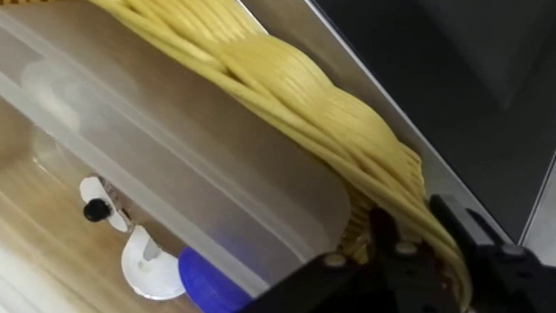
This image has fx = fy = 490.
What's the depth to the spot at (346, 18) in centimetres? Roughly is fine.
From the viewpoint of this photo, the spot at (346, 18) is 18 centimeters away.
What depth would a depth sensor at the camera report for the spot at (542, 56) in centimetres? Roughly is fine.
Relative to the camera, the spot at (542, 56) sits at a depth of 25 centimeters.
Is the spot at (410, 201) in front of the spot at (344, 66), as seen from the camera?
yes
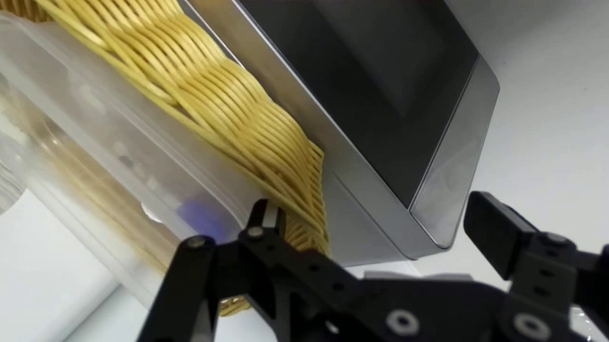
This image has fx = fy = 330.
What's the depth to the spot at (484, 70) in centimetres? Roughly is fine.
From the viewpoint of this photo, the spot at (484, 70) is 34 centimeters away.
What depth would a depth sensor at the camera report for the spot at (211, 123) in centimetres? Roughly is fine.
Relative to the camera, the spot at (211, 123) sits at a depth of 14 centimeters.
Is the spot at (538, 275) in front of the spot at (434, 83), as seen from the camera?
yes
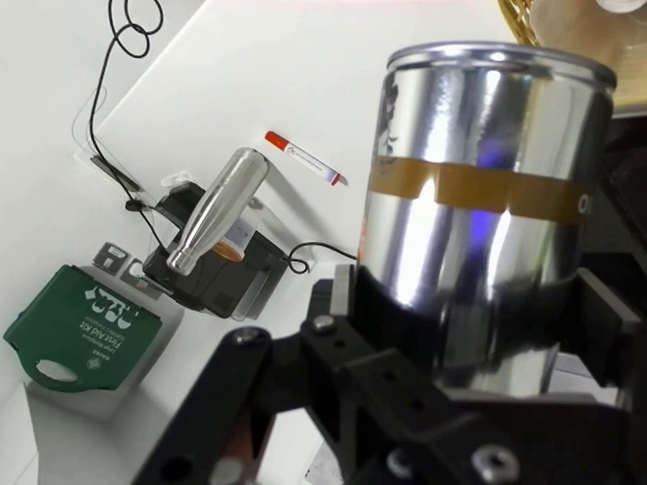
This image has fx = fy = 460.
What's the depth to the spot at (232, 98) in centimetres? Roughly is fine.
From the viewpoint of this photo, the spot at (232, 98) is 75 centimeters away.
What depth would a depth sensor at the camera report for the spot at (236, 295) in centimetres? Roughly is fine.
Relative to the camera, the spot at (236, 295) sits at a depth of 124 centimeters.
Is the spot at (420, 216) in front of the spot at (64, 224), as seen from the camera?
yes
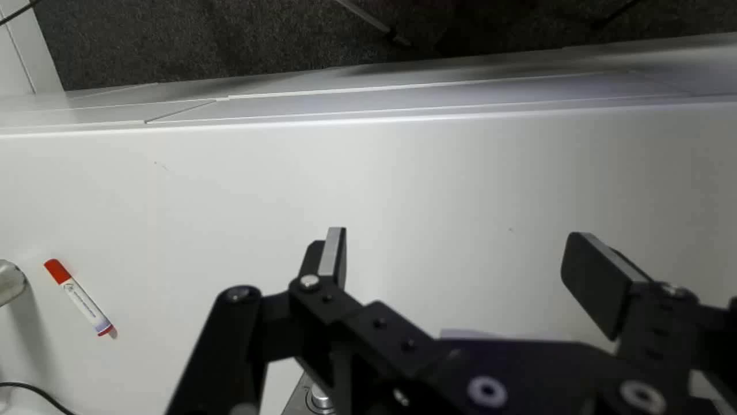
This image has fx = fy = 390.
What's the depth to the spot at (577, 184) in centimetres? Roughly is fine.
From the viewpoint of this photo, the spot at (577, 184) is 36 centimeters away.
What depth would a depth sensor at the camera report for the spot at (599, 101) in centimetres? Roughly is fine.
Relative to the camera, the spot at (599, 101) sits at a depth of 34 centimeters.
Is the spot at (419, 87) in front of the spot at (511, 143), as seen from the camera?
no
